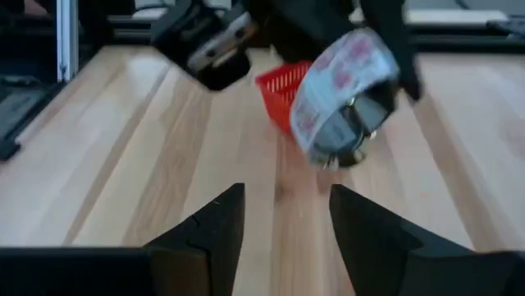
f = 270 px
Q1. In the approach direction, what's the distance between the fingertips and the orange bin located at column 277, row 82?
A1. Around 9.3 in.

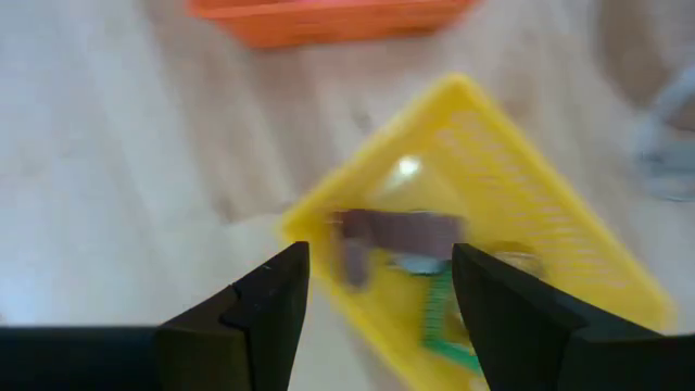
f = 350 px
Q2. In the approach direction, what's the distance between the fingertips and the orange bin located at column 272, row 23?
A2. Around 3.9 in.

